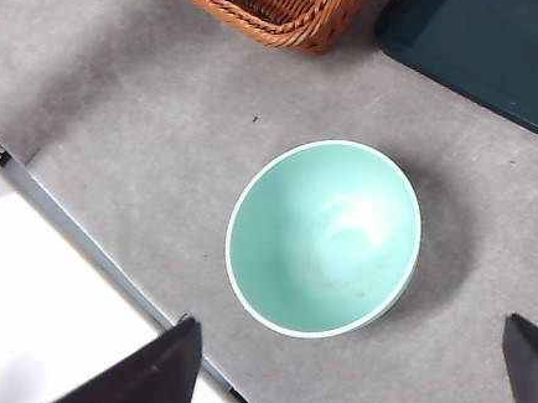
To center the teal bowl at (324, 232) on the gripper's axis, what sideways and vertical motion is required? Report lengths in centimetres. 2.0 left / 8.7 down
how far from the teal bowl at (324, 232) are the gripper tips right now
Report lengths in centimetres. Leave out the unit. 26.1
